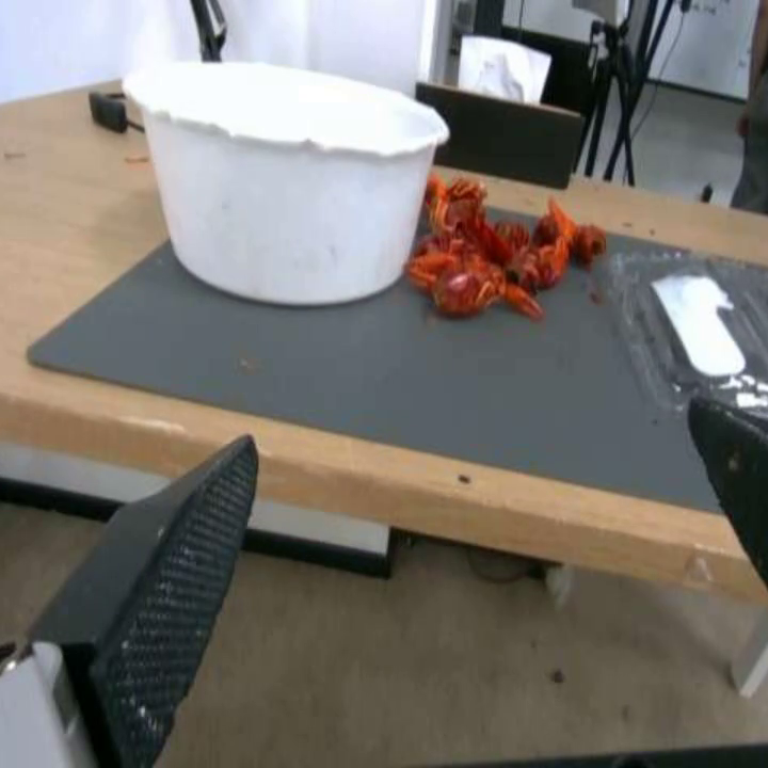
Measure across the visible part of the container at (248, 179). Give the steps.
Physical size ≈ 17.9 cm
Edge pixels: (152, 162), (419, 209)
Size in the image = sqrt((419 - 152)^2 + (209 - 162)^2) = 271 px
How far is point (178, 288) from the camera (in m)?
0.352
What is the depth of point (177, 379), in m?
0.280
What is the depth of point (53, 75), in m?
0.804
